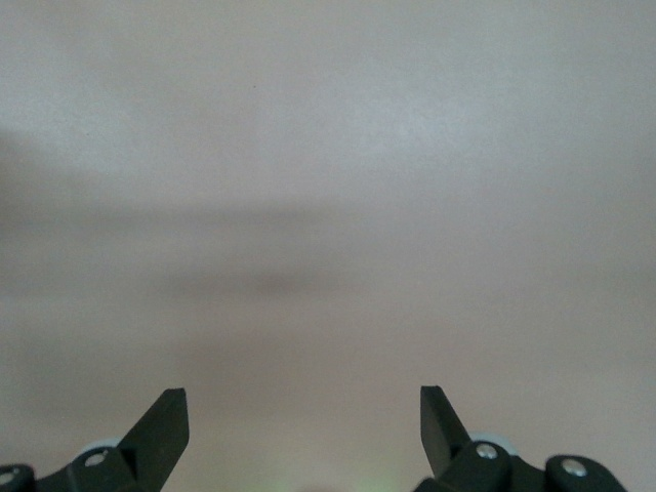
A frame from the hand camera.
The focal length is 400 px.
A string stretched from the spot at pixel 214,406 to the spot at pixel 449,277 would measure 42.8 centimetres.
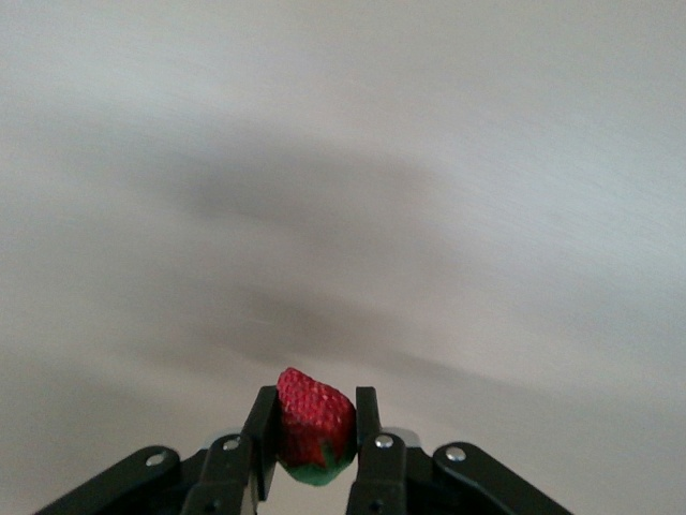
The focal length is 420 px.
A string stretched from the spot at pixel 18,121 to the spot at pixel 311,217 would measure 17.4 centimetres.
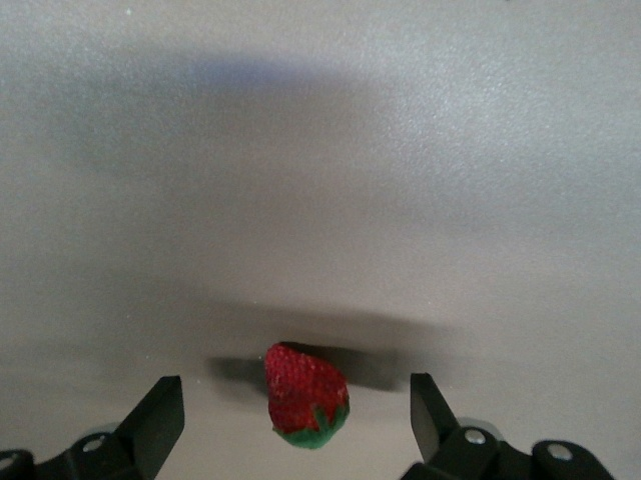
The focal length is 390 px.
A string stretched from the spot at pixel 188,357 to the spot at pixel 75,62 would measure 11.2 centimetres.
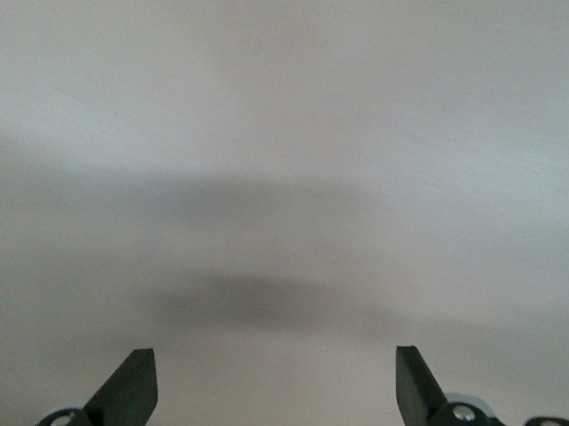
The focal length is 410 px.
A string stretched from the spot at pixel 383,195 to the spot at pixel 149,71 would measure 18.0 centimetres.
